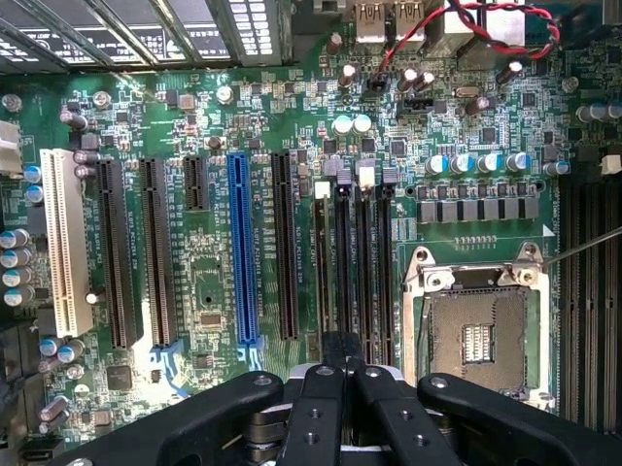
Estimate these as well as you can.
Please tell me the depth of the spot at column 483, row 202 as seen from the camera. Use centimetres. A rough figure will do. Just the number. 19
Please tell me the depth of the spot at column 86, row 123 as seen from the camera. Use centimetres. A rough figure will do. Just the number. 18
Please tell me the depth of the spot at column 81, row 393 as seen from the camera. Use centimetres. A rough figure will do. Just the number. 19
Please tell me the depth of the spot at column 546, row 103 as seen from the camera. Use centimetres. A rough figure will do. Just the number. 19
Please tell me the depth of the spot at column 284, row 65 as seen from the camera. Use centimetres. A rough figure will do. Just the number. 19
